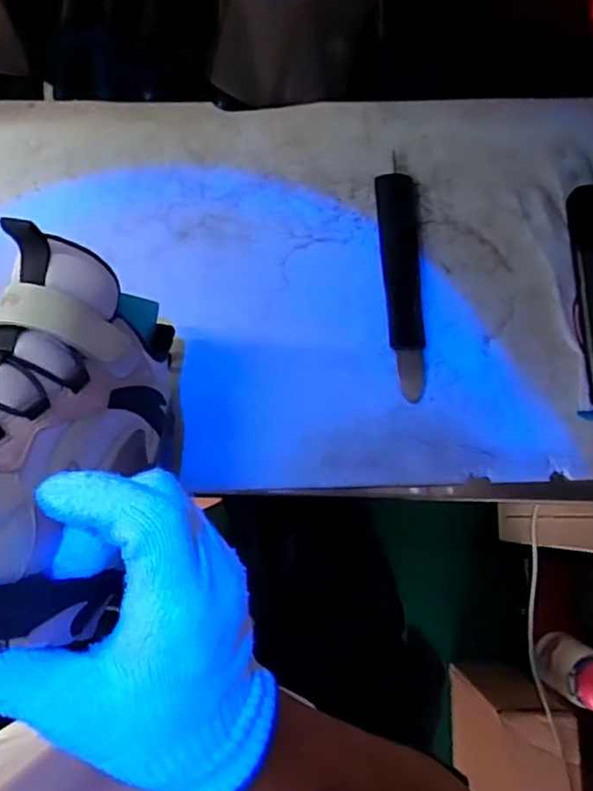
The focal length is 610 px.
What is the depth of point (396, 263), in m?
0.45
